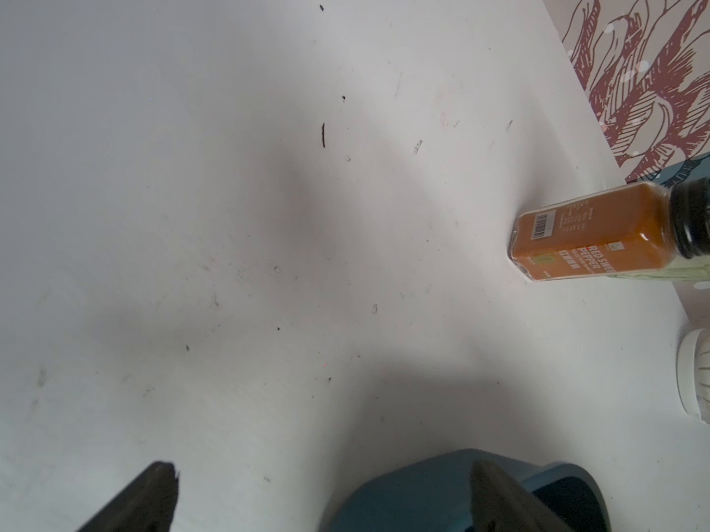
What distance along the pointing axis separates the jaws from the orange spice jar?
Answer: Something like 129 millimetres.
Please say if the orange spice jar is on the left or right of the tool.
Answer: That's right.
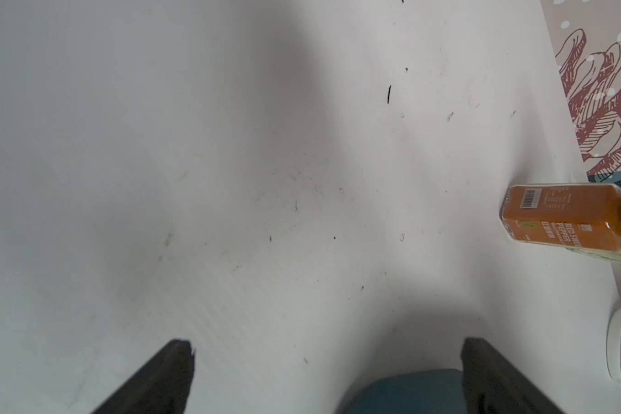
What distance along the pointing axis separates the jaws from the orange spice jar?
Answer: Something like 146 millimetres.
Please say if the orange spice jar is on the left or right of the tool.
Answer: That's right.
